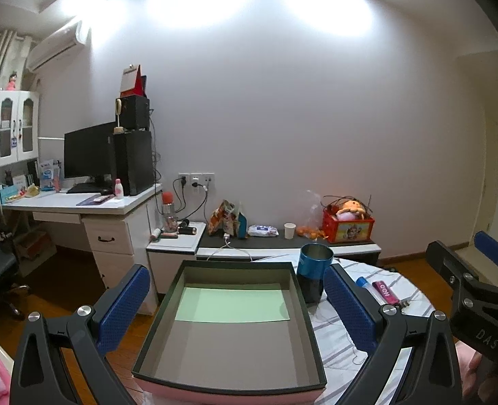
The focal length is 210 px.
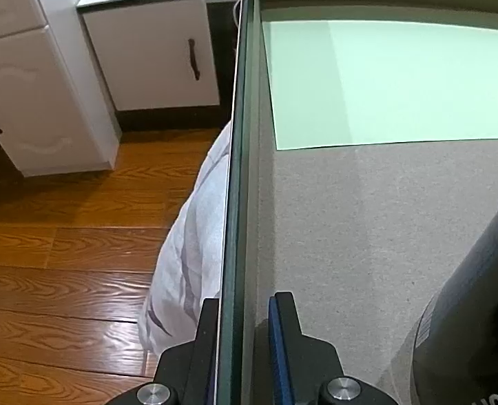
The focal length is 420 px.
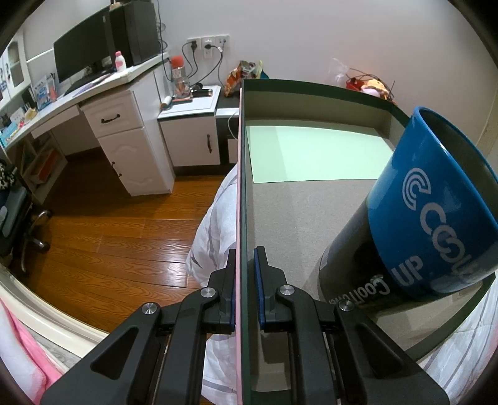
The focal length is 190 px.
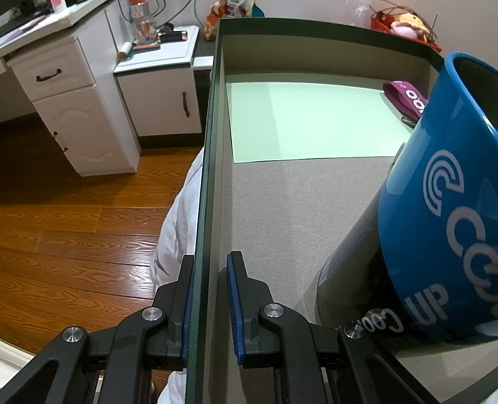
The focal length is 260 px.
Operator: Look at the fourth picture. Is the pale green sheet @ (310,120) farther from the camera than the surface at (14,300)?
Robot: No.
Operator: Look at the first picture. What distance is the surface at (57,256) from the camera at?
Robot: 1.48 meters from the camera.
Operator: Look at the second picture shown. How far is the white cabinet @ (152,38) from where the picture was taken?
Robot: The depth is 0.96 meters.
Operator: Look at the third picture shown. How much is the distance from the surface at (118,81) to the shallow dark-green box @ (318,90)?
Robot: Somewhere around 0.75 meters.
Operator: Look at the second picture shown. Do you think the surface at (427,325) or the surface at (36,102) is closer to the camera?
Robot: The surface at (427,325) is in front.
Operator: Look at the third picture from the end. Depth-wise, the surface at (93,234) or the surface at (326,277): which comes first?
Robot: Pretty sure it's the surface at (326,277).
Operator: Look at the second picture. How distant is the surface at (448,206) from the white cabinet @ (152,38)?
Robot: Looks like 0.95 meters.
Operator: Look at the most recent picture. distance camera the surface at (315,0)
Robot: 0.91 meters or so.
